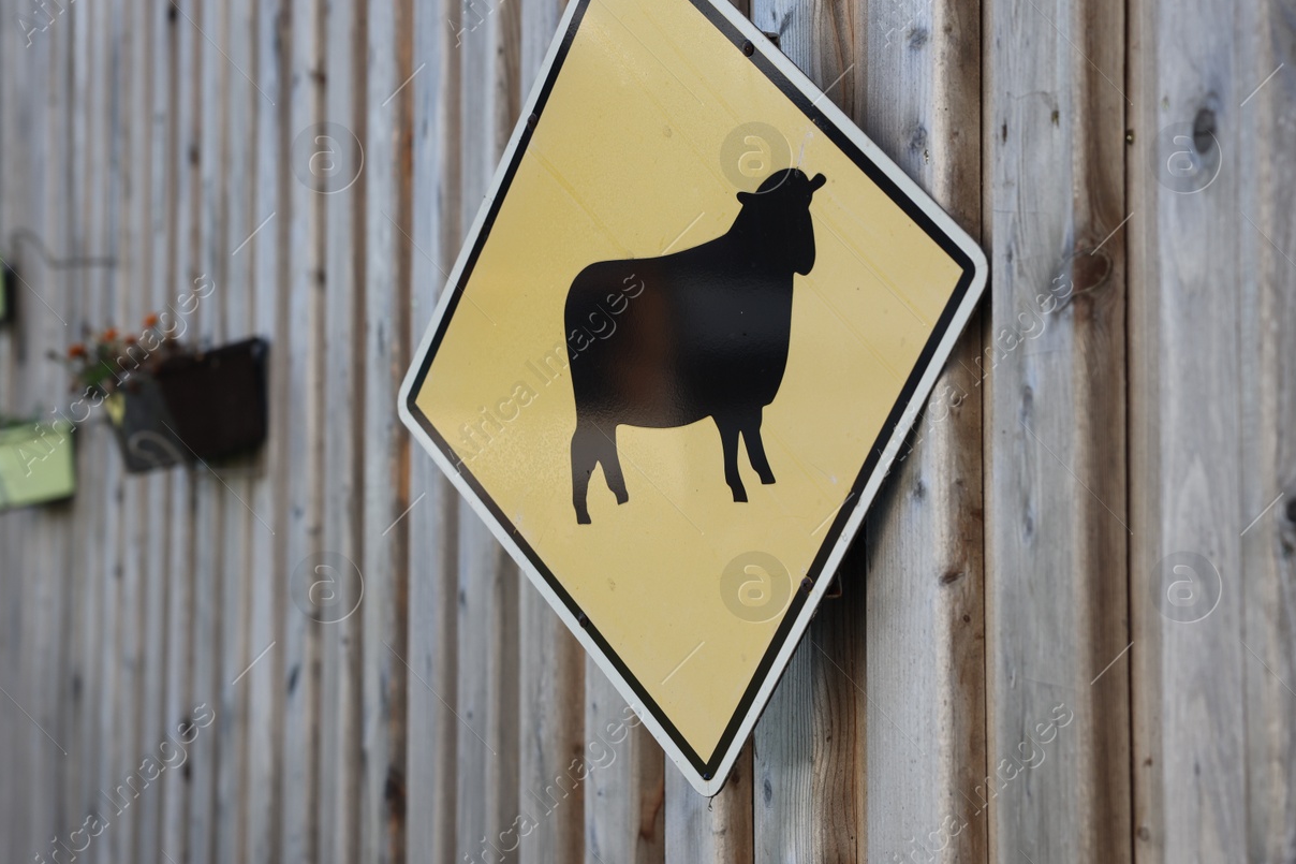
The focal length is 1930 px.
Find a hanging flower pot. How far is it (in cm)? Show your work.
Location: (173, 393)
Opposite edges: (52, 355), (266, 419)
Size in the image = √((266 - 52)² + (419 - 355)²) = 223 px
Actual size ≈ 34.0 cm
Depth = focal length · actual size / size in the image = 1930 · 34.0 / 223 = 294.3 cm
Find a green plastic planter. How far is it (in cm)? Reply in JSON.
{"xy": [15, 467], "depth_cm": 376.9}
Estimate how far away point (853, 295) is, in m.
1.754
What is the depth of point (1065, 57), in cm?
164.7
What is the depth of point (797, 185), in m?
1.785
